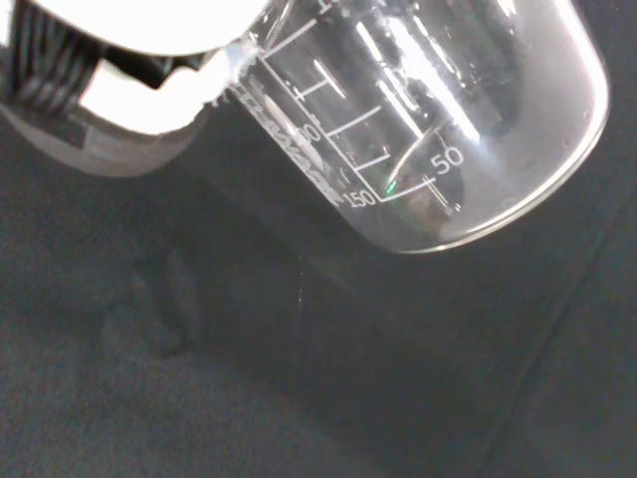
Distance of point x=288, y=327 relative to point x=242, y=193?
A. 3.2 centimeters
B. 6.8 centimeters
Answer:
B
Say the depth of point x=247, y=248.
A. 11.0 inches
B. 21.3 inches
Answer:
A
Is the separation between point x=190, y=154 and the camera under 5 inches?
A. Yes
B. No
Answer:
B
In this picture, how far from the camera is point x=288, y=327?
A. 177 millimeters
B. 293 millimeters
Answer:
B
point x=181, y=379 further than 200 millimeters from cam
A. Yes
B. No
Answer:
A
